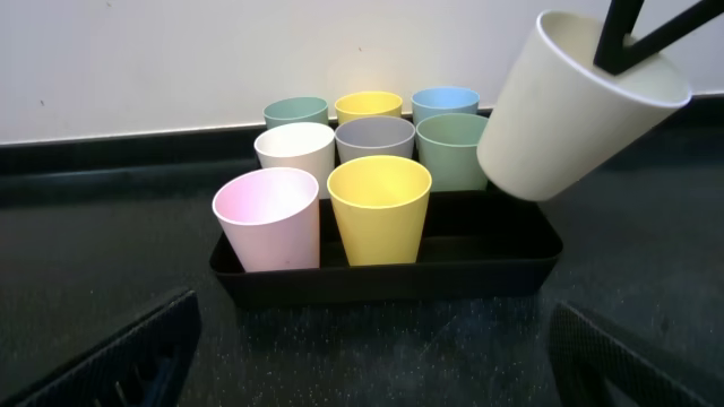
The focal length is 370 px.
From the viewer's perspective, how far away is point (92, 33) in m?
0.435

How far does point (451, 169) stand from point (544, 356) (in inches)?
6.20

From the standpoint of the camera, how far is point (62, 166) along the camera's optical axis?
20.22 inches

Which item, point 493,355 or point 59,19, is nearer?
point 493,355

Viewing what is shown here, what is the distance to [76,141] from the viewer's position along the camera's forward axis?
1.625ft

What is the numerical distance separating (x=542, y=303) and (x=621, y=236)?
12.2cm

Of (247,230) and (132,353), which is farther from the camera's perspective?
(247,230)

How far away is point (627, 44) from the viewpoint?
0.187 meters

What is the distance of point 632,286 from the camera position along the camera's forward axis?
279 millimetres

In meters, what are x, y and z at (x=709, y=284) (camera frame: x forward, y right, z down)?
(0.275, 0.269, 0.060)

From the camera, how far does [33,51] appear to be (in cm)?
44.7

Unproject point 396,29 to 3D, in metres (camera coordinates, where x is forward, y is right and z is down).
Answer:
(0.423, 0.049, -0.202)

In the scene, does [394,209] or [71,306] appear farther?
[71,306]

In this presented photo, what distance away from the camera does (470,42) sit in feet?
1.404

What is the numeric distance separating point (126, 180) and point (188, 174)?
0.283 feet

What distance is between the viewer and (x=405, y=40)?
42.8 centimetres

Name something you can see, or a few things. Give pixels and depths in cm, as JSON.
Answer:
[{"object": "cream cup", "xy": [571, 113], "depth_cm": 17.5}, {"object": "tray", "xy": [385, 277], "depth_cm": 25.8}]

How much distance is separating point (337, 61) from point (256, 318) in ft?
1.023
